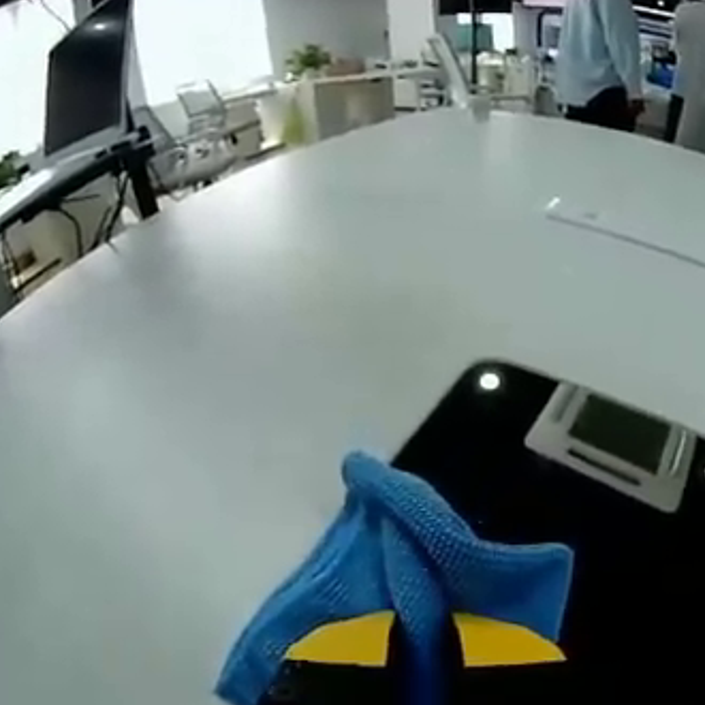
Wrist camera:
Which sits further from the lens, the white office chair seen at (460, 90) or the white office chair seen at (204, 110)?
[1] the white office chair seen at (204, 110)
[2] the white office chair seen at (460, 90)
[1]
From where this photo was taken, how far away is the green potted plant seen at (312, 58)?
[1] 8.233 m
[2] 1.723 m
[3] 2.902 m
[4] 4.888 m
[3]
